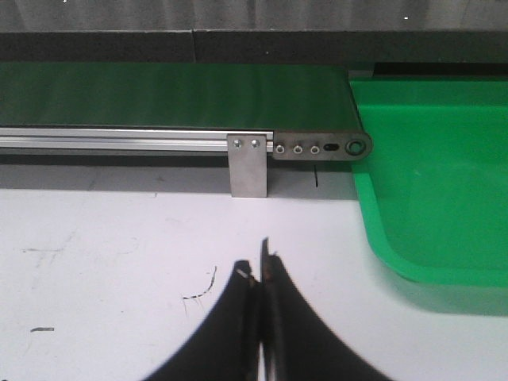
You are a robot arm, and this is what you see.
Where does the bright green tray @ [431, 182] sit laterally compared with the fingertips? Roughly is fine. Answer in a sentence.
Centering the tool tip on the bright green tray @ [431, 182] calls for a sideways translation of 0.17 meters right.
How far does the bright green tray @ [431, 182] lie from the point of view of this shot? Roughly is fine. Answer in a sentence.
Looking through the camera, the bright green tray @ [431, 182] is about 0.38 meters away.
